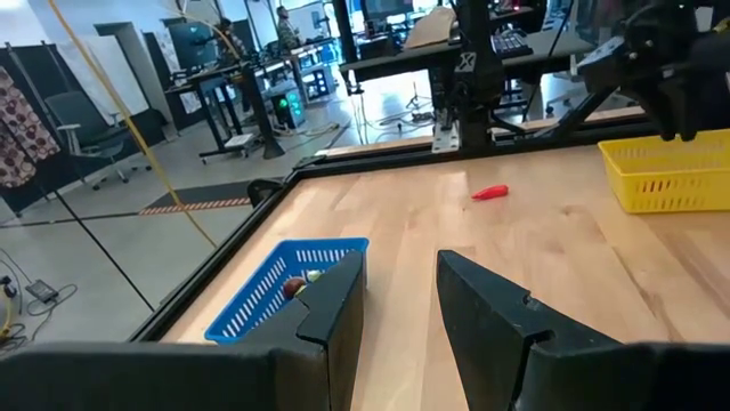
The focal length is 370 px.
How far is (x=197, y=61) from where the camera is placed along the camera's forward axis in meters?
3.634

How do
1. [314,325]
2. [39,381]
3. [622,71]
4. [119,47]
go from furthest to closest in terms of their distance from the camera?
[119,47]
[622,71]
[314,325]
[39,381]

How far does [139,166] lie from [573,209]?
216.81 inches

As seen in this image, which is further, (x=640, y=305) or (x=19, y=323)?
(x=19, y=323)

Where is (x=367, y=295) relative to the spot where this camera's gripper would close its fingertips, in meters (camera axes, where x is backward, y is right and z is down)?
(-0.299, -0.010, 0.076)

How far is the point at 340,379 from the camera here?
0.232 ft

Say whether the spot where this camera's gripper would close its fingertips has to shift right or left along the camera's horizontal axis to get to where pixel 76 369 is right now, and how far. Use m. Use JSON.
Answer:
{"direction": "left", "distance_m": 0.038}

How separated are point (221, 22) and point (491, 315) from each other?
4.468 metres

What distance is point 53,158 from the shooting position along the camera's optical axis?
400.0 centimetres

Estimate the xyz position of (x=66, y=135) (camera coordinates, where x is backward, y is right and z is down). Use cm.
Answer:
(-398.9, -328.5, -80.5)

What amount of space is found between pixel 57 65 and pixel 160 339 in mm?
5144

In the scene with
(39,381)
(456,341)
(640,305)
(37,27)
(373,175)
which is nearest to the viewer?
(39,381)

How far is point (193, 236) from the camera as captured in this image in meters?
2.611

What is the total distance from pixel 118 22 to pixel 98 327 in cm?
433.1

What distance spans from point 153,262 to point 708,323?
2690 mm

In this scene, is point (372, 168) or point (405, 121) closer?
point (372, 168)

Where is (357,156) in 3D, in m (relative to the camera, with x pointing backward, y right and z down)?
(-0.802, -0.023, -0.113)

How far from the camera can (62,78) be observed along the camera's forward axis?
4.077 metres

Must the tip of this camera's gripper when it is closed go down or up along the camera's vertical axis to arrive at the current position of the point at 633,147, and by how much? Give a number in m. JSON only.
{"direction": "up", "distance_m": 0.100}

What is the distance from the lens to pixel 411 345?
13.12 inches

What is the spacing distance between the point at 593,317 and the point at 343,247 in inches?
9.72

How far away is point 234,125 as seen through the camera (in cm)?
423.1

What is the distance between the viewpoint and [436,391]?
28.8 centimetres

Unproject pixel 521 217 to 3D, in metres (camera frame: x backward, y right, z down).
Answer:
(-0.476, 0.198, 0.011)

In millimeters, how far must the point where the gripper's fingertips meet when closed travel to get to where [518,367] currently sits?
51

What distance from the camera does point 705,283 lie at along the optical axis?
322 mm
